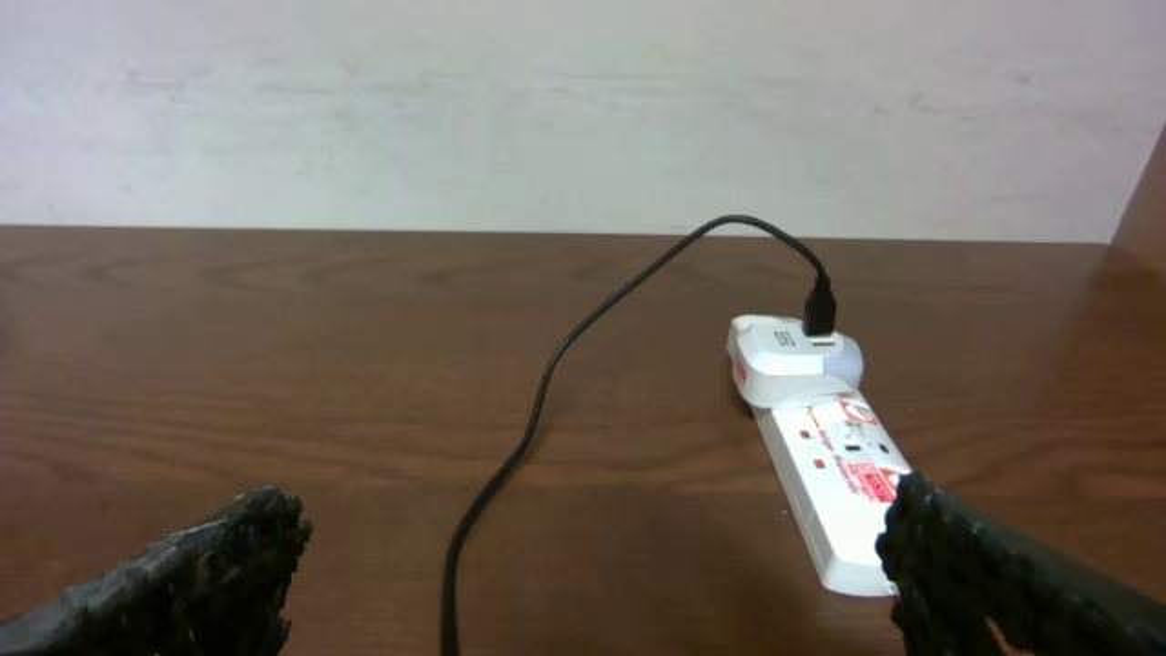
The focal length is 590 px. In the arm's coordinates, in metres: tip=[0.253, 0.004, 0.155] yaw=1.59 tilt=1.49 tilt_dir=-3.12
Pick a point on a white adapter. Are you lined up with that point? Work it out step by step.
White adapter: pixel (840, 463)
Spot straight below the gripper: below the image
Offset right in the image ≈ 0.128 m
Offset up in the image ≈ 0.156 m
Image right, in the arm's axes = (cos(yaw), sin(yaw)) = (cos(1.59), sin(1.59)) = (-0.019, 1.000)
Image up, in the arm's axes = (-sin(yaw), cos(yaw)) = (-1.000, -0.019)
Move = offset right × image right + offset up × image up = 0.128 × (-0.019, 1.000) + 0.156 × (-1.000, -0.019) = (-0.158, 0.125) m
Goal = tip + move = (0.253, 0.004) + (-0.158, 0.125) = (0.095, 0.129) m
Length of the move = √((-0.158)² + 0.125²) = 0.201 m
Lined up (within 0.02 m)? 0.201 ≥ 0.02, so no
